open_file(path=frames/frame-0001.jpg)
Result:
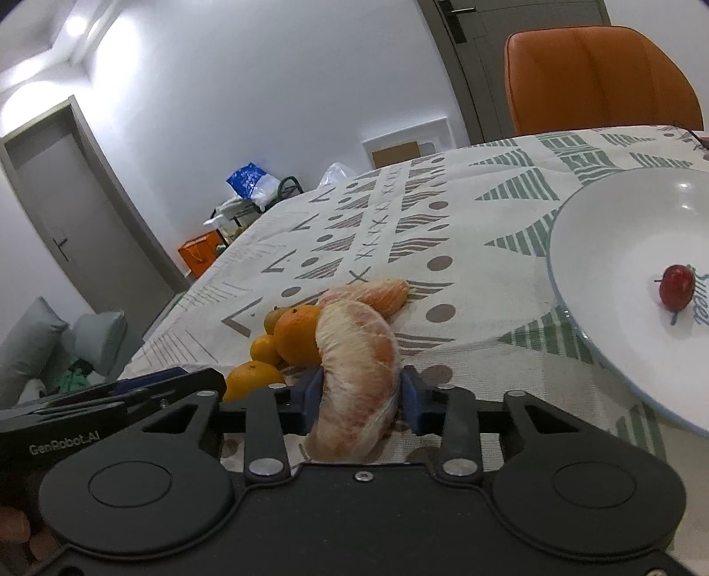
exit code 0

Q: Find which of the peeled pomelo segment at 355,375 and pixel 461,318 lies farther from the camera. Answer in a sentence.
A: Of the peeled pomelo segment at 355,375 and pixel 461,318, the camera is farther from pixel 461,318.
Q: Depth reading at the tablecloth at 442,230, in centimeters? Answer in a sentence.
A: From the lens, the tablecloth at 442,230 is about 25.5 cm away.
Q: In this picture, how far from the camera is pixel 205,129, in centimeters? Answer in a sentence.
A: From the viewpoint of this photo, pixel 205,129 is 170.5 cm away.
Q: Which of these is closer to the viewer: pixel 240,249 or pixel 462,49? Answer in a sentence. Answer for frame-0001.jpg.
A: Between pixel 240,249 and pixel 462,49, the one that comes first in depth is pixel 240,249.
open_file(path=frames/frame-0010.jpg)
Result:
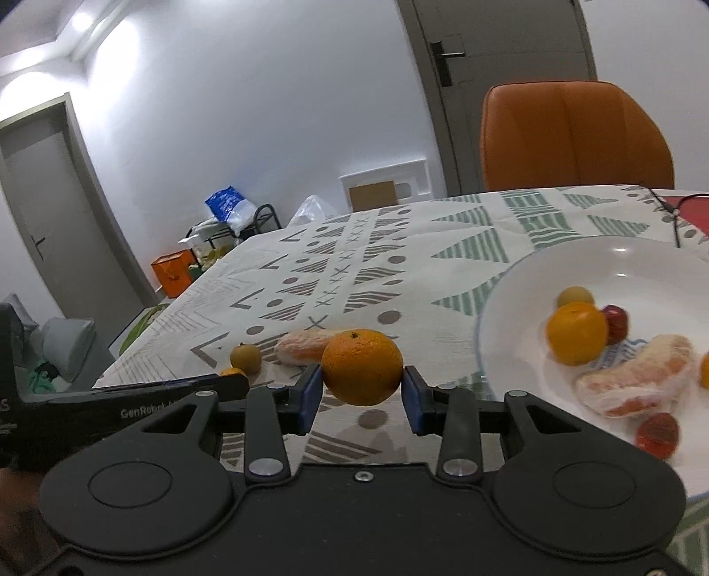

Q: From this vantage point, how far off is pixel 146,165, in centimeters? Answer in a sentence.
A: From the lens, pixel 146,165 is about 185.6 cm away.
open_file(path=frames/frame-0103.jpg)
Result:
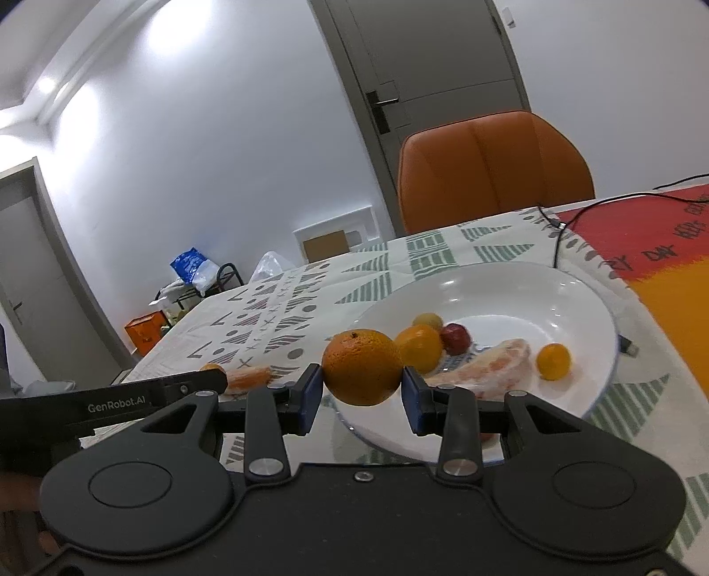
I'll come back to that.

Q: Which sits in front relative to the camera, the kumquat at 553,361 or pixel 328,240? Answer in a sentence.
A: Of pixel 328,240 and the kumquat at 553,361, the one nearer the lens is the kumquat at 553,361.
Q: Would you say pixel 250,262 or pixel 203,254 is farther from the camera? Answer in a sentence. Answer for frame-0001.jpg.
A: Ranking pixel 250,262 and pixel 203,254 by depth, the farther comes out as pixel 203,254.
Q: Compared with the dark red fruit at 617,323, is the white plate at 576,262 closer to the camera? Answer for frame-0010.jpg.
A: no
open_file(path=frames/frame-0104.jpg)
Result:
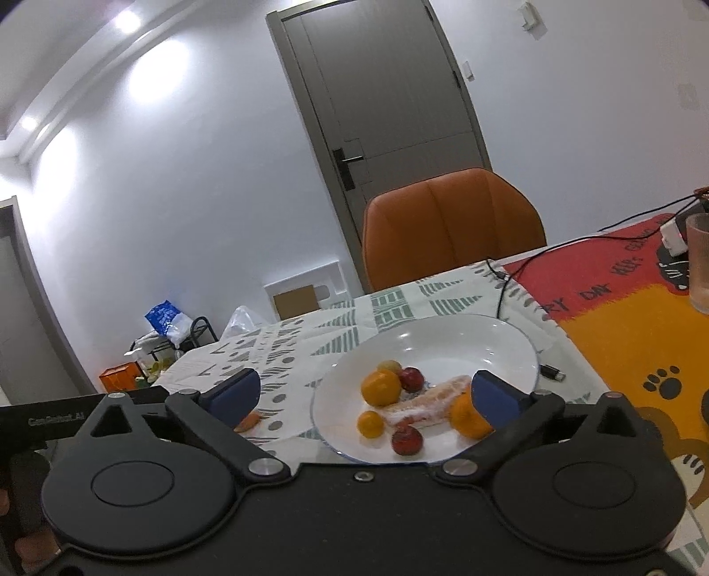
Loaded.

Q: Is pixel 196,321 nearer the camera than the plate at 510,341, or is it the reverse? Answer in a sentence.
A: Of pixel 196,321 and the plate at 510,341, the lower depth value goes to the plate at 510,341.
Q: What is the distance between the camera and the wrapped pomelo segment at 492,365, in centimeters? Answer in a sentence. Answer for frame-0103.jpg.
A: From where the picture was taken, the wrapped pomelo segment at 492,365 is about 19.9 cm away.
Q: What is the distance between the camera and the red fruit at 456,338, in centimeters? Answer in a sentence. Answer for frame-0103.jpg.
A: Along the camera's viewing axis, the red fruit at 456,338 is 23.9 cm out.
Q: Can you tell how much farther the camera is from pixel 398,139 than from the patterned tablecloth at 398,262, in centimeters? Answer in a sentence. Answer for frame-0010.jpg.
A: Depth-wise, pixel 398,139 exceeds the patterned tablecloth at 398,262 by 116.1 cm.
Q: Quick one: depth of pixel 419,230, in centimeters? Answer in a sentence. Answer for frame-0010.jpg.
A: The scene depth at pixel 419,230 is 37.6 cm.
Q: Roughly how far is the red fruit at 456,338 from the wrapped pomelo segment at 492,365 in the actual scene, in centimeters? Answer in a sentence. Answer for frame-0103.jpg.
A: The estimated distance from the wrapped pomelo segment at 492,365 to the red fruit at 456,338 is 4.4 cm.
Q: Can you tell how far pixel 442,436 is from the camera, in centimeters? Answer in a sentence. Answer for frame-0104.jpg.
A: The z-distance from the camera to pixel 442,436 is 24.3 cm.
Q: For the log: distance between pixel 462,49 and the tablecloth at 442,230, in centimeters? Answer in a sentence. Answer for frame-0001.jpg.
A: Taking depth into account, pixel 462,49 and the tablecloth at 442,230 are 141.1 cm apart.
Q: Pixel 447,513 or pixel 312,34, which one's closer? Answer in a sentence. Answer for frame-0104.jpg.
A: In the depth comparison of pixel 312,34 and pixel 447,513, the closer one is pixel 447,513.
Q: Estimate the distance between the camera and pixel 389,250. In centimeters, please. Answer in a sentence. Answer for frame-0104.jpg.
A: Measured from the camera, pixel 389,250 is 77.3 cm away.
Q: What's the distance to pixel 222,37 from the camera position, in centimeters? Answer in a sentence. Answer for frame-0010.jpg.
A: Pixel 222,37 sits 129.2 cm from the camera.
